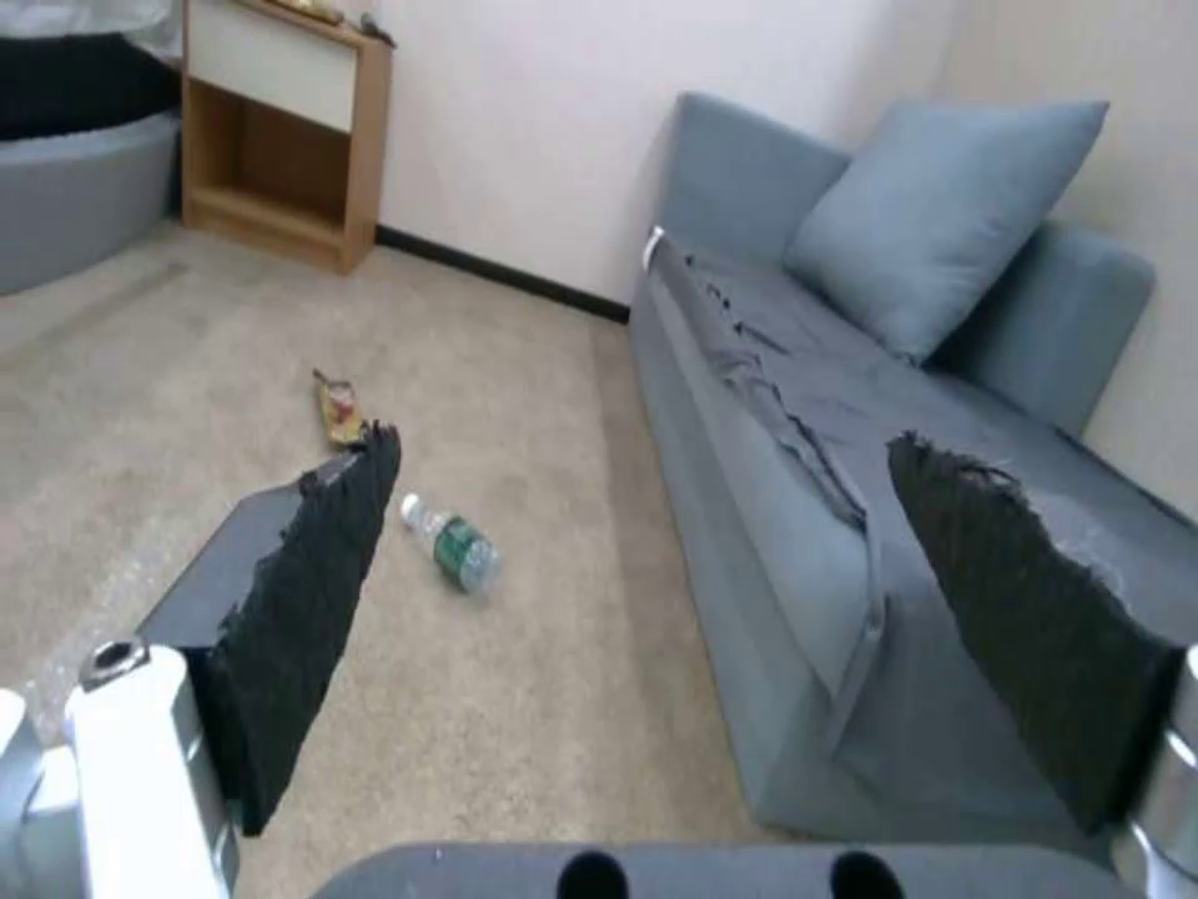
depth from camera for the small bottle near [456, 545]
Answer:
82.4 centimetres.
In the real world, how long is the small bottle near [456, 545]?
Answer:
16.2 centimetres.
